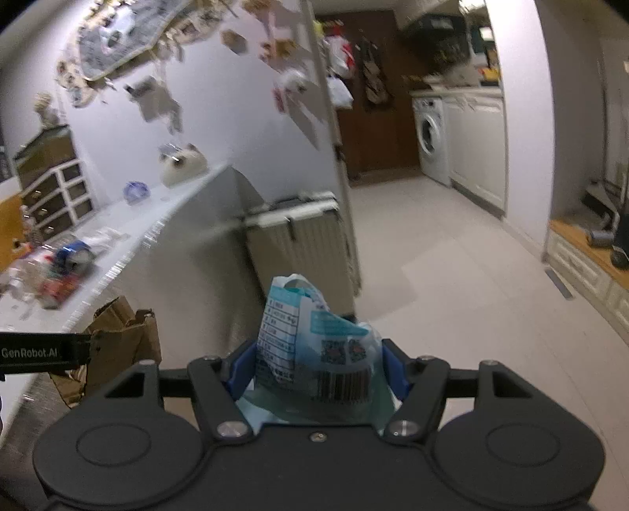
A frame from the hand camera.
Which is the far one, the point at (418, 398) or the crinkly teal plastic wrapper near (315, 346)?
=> the crinkly teal plastic wrapper near (315, 346)
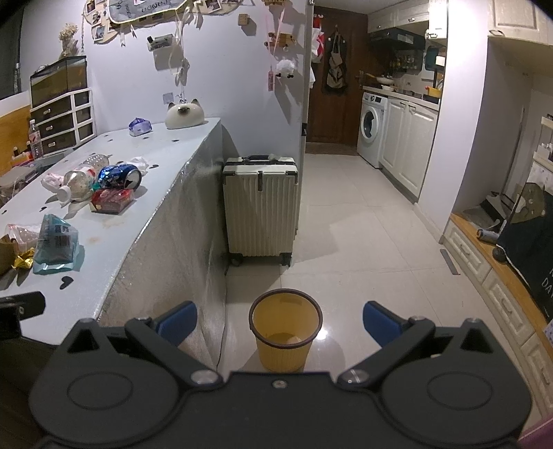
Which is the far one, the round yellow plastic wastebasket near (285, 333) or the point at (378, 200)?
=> the point at (378, 200)
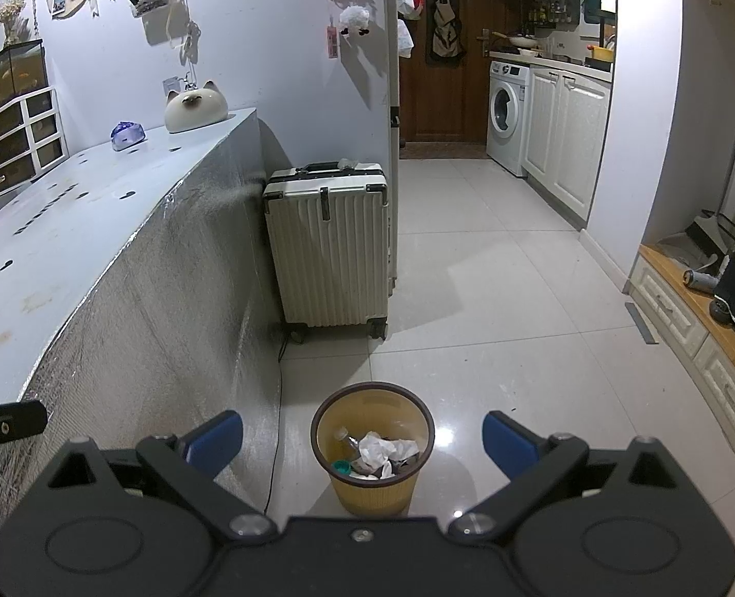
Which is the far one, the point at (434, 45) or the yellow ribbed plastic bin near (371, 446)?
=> the point at (434, 45)
